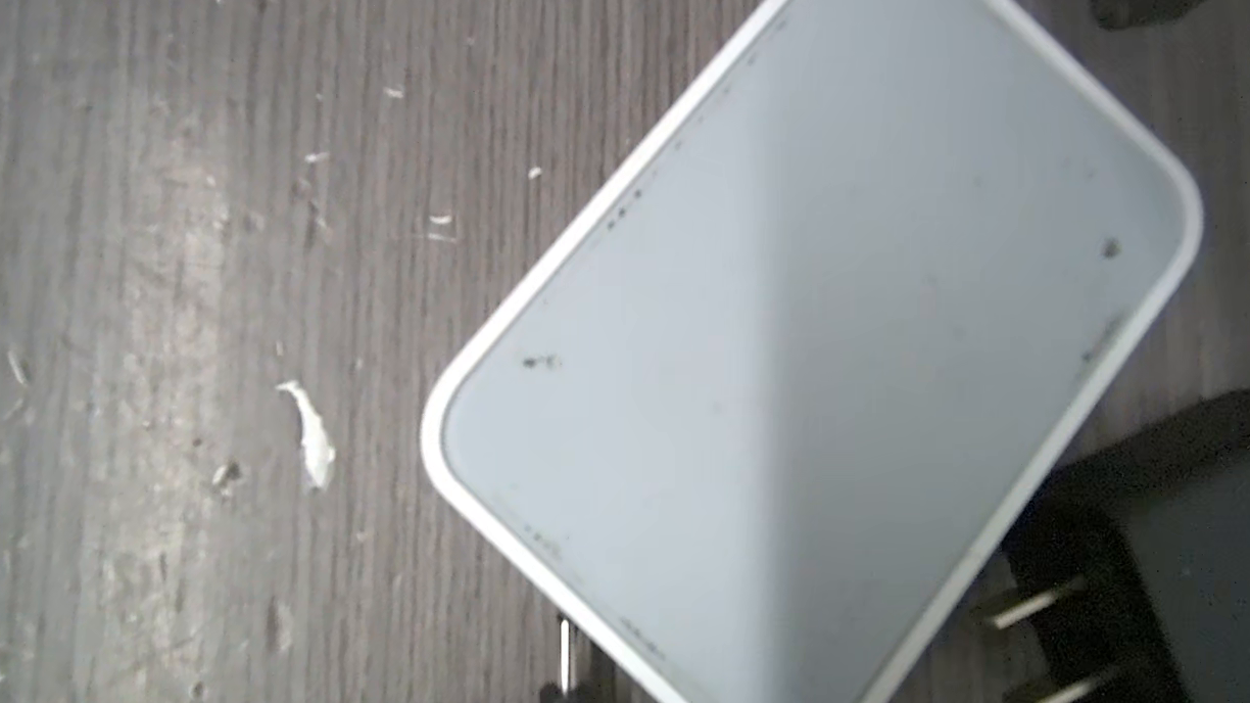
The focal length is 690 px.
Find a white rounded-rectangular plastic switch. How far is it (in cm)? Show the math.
Pixel: (752, 420)
Opposite edges: (587, 634), (1079, 66)
Size in the image = sqrt((1079 - 587)^2 + (634 - 66)^2) = 751 px
Actual size: about 12.9 cm
Distance = focal length * actual size / size in the image = 690 * 12.9 / 751 = 11.9 cm
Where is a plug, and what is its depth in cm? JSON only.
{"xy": [1242, 561], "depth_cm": 9.3}
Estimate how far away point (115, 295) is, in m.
0.107
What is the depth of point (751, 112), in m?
0.119
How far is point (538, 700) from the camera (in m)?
0.107
